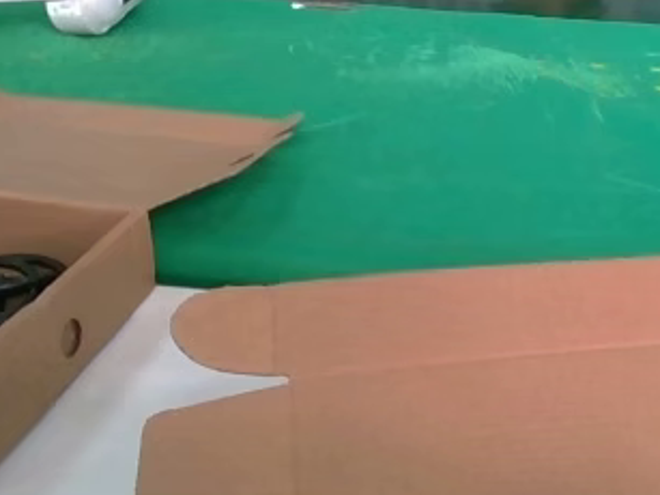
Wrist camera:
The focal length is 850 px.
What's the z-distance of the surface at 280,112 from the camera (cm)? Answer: 71.6 centimeters
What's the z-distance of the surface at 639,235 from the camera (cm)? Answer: 52.4 centimeters
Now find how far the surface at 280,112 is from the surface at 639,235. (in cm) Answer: 32.4 centimeters
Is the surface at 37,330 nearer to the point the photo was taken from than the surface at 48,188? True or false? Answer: true
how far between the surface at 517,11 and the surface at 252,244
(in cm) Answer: 298.9 centimeters
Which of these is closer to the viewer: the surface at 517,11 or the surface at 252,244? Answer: the surface at 252,244
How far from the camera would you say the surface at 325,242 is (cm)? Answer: 53.4 centimeters
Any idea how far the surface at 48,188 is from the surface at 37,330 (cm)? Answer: 14.9 centimeters
